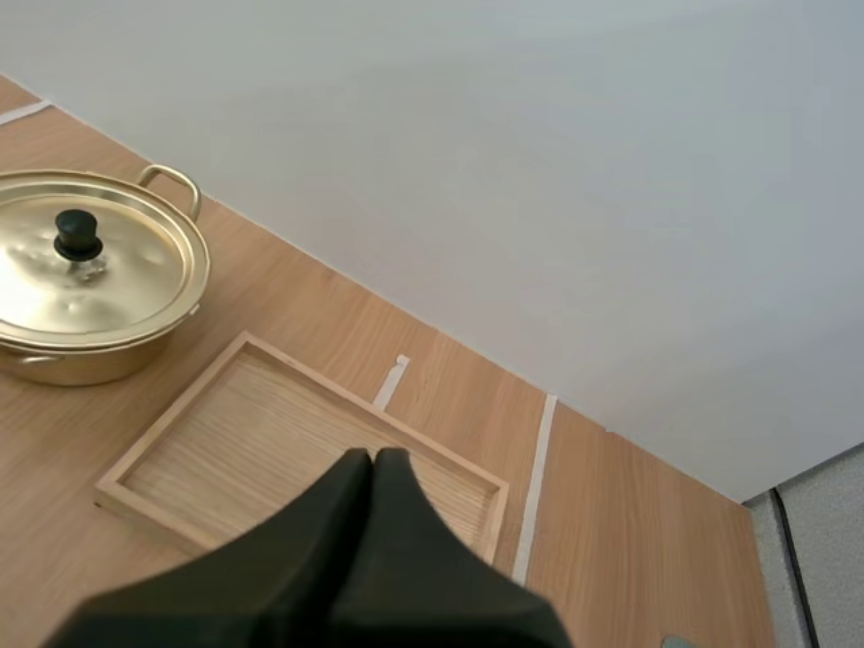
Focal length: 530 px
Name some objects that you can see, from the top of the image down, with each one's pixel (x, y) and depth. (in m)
gold metal pot: [97, 273], 0.349 m
wooden tray: [258, 427], 0.401 m

